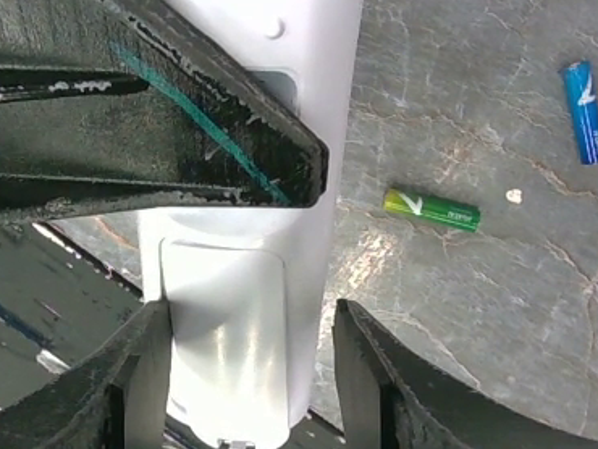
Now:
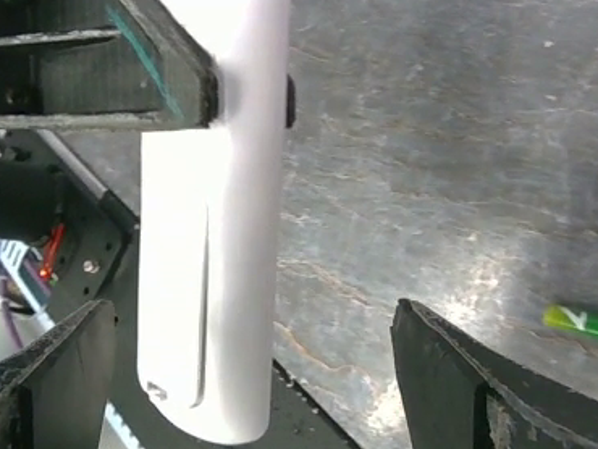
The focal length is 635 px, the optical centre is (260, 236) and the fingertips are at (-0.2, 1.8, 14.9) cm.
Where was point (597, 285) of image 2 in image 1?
[428, 168]
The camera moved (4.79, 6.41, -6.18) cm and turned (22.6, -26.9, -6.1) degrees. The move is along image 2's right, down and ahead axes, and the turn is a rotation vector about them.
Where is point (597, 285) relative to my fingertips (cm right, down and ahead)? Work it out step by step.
Same point in image 1: (428, 168)
Lens distortion: small
With the camera's turn undone = (428, 168) rotated by (-22.6, 26.9, 6.1) degrees = (844, 494)
Shift in x = 844 − 597 = 247 px
Pixels from centre = 844 − 260 = 584 px
Depth = (focal length × move right − pixels from centre × move ahead) ÷ shift = (635 × 4.79 − 584 × (-6.18)) ÷ 247 = (3041.65 − (-3609.12)) ÷ 247 = 6650.77 ÷ 247 = 26.9 cm
Right of the camera = (x − centre x) × depth ÷ focal length = (597 − 260) × 26.9 ÷ 635 = 14.3 cm
Down from the camera = (y − centre y) × depth ÷ focal length = (285 − 236) × 26.9 ÷ 635 = 2.1 cm
Offset = (right, down, depth) − fingertips = (14.3, 2.1, 26.9) − (-0.2, 1.8, 14.9) = (14.5, 0.3, 12.0) cm
Between the fingers? no
